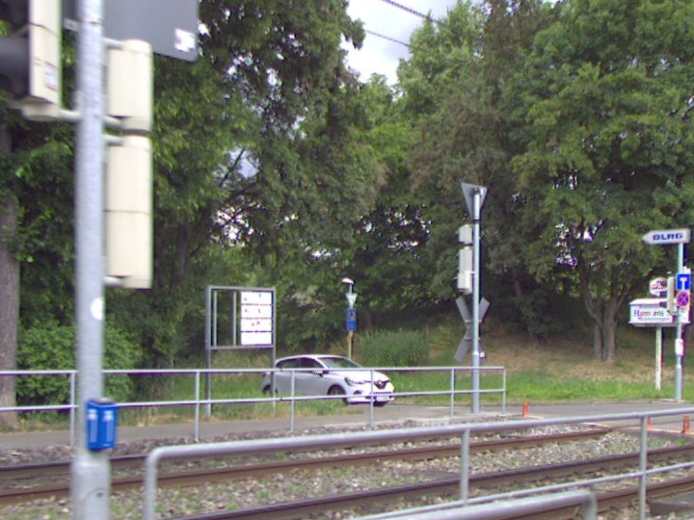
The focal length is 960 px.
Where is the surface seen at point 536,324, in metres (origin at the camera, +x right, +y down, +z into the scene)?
(7.12, 2.36, 36.70)

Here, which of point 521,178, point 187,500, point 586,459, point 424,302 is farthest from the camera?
point 424,302

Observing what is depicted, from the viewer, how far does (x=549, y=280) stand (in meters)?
35.9

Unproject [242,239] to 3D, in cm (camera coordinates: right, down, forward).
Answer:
(-286, -52, 2587)

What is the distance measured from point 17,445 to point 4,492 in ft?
10.0

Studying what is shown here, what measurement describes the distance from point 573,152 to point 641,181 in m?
3.22

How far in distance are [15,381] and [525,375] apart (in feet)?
72.2

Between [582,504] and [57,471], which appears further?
[57,471]

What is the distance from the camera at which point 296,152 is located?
18.8m

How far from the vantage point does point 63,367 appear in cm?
1429

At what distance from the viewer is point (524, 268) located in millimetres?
36337

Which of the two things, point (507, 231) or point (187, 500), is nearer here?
point (187, 500)

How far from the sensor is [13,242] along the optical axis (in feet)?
44.6

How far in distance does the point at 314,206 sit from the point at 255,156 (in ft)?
6.79

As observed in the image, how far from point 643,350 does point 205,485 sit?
30401 mm

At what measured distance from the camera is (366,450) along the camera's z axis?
13.3 m

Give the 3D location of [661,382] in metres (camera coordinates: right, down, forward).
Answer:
(9.07, 3.47, 28.21)

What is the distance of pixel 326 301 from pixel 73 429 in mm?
30413

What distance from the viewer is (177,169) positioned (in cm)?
1598

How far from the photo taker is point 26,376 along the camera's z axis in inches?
555

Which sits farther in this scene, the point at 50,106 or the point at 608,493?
the point at 608,493

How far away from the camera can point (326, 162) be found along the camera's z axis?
21062mm

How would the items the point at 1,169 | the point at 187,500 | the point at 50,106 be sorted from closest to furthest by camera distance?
1. the point at 50,106
2. the point at 187,500
3. the point at 1,169
